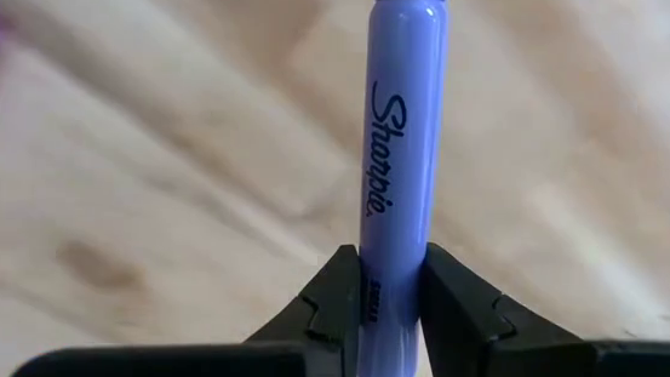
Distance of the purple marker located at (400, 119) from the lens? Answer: It's roughly 78 mm from the lens.
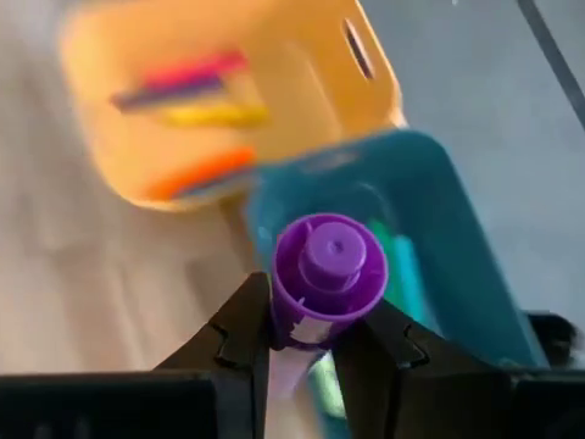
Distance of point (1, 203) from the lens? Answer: It's roughly 284 mm from the lens.
